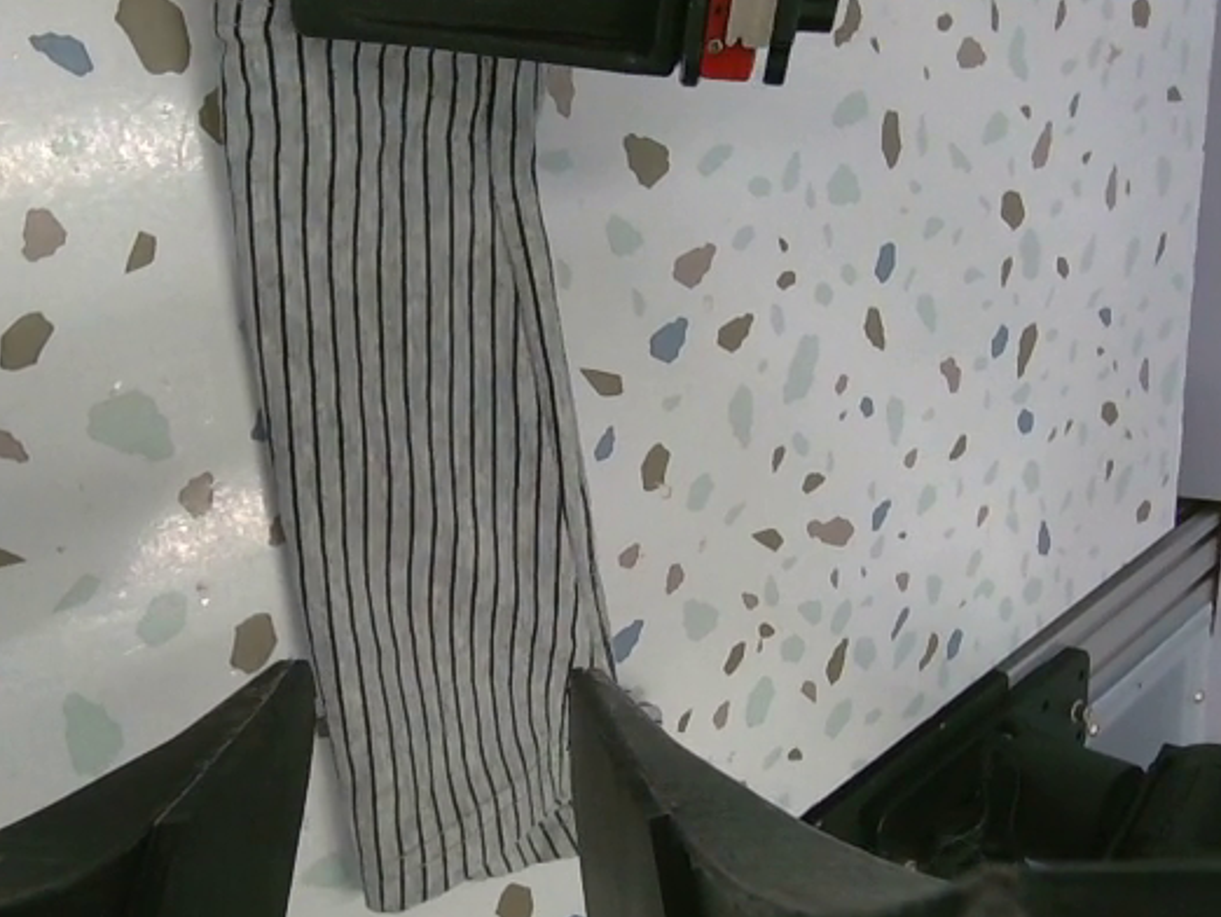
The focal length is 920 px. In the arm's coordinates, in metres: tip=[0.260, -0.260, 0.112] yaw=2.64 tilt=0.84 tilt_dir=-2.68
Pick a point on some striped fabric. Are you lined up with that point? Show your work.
Striped fabric: at (398, 305)
Spot straight below the gripper: (236, 568)
Offset right in the picture ≈ 0.044 m
Offset up in the picture ≈ 0.067 m
Picture right, in the arm's axes = (cos(yaw), sin(yaw)) = (cos(2.64), sin(2.64)) = (-0.877, 0.481)
Picture up, in the arm's axes = (-sin(yaw), cos(yaw)) = (-0.481, -0.877)
Move = offset right × picture right + offset up × picture up = 0.044 × (-0.877, 0.481) + 0.067 × (-0.481, -0.877) = (-0.071, -0.038) m
Target = tip + move = (0.260, -0.260) + (-0.071, -0.038) = (0.189, -0.298) m
Distance to move = √((-0.071)² + (-0.038)²) = 0.081 m
Lined up (within 0.02 m)? 0.081 ≥ 0.02, so no
